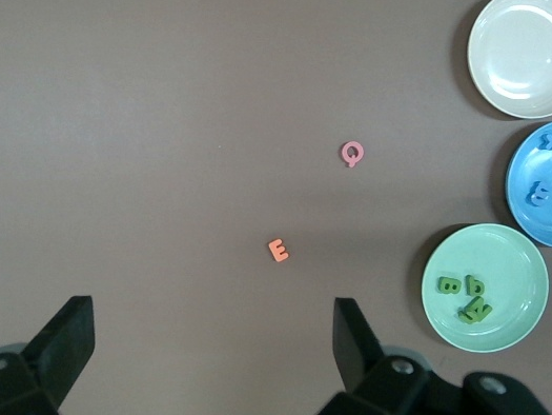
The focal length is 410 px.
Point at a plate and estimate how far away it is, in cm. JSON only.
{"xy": [491, 252], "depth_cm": 63.4}
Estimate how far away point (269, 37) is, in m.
0.61
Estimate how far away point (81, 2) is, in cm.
59.8
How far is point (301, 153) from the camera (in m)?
0.62
